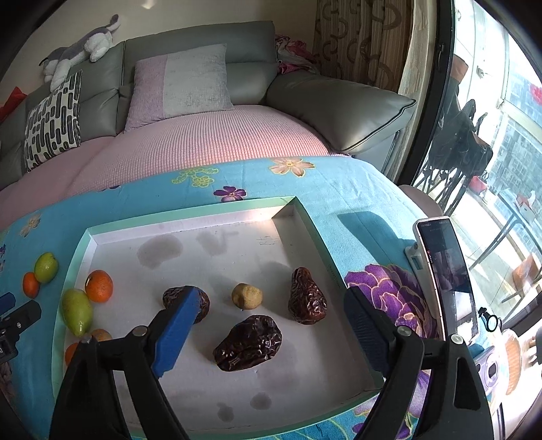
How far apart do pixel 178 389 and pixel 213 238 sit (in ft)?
0.558

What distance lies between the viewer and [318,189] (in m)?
0.321

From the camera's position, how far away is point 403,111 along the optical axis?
0.415 meters

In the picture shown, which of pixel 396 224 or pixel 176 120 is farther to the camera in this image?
pixel 176 120

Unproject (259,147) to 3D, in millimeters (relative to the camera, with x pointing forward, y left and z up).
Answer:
(441, 23, 194)

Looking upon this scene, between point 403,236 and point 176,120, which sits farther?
point 176,120

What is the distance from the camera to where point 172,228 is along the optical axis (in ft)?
0.791

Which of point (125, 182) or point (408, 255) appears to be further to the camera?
point (125, 182)

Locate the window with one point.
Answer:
(501, 142)

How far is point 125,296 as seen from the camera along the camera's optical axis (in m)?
0.176

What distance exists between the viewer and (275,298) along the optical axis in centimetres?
19.1

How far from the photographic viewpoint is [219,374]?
0.454ft

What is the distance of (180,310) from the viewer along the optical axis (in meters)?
0.087

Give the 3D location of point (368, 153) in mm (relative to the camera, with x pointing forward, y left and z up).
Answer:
(496, -272, 219)

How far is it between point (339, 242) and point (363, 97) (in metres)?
0.457

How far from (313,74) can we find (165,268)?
93.2cm

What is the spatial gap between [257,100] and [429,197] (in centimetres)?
85.9

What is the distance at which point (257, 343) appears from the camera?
0.133 meters
